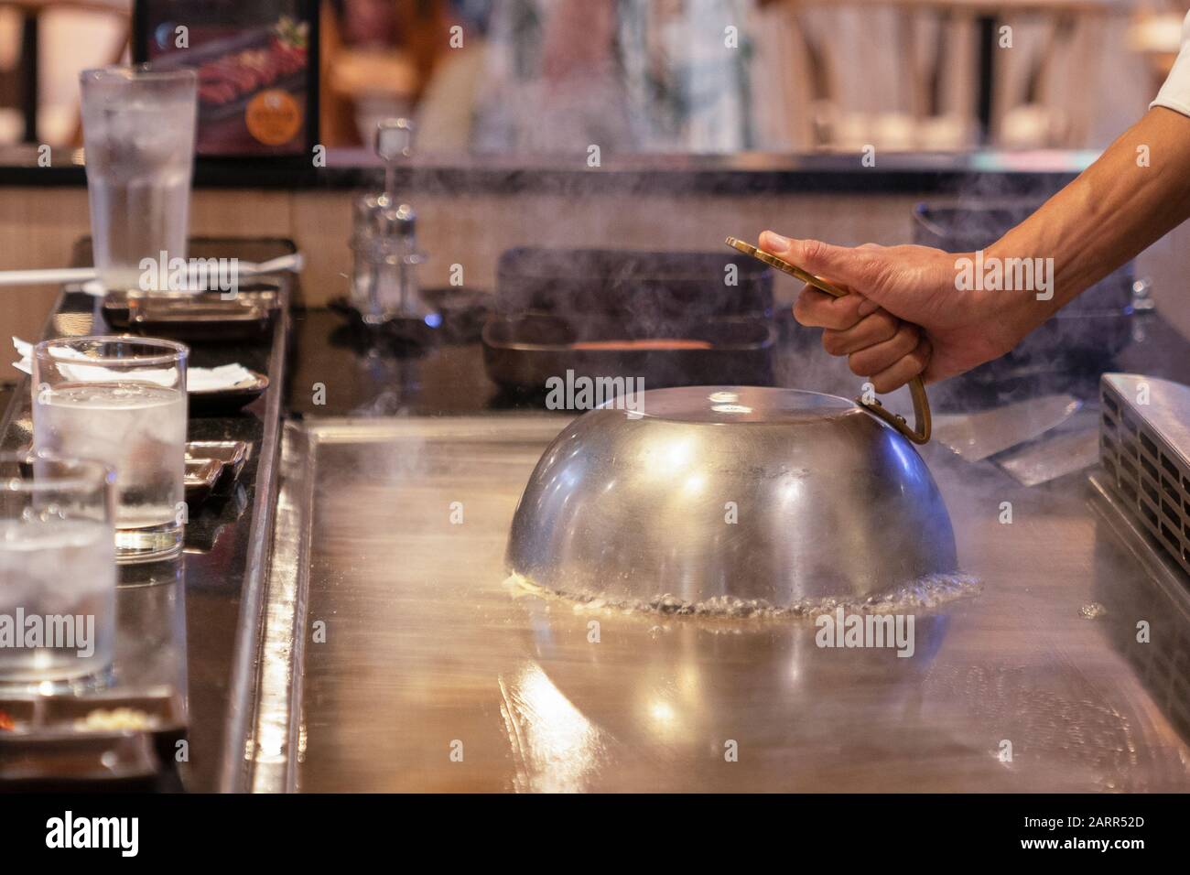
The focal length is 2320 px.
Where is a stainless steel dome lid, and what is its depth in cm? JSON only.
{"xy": [730, 500], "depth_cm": 126.9}
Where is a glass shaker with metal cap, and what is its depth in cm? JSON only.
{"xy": [387, 243], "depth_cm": 191.5}
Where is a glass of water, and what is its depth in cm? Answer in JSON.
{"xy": [119, 427], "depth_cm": 120.8}
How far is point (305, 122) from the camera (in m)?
2.028
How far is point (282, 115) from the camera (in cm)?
202.5
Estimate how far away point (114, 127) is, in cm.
179.2
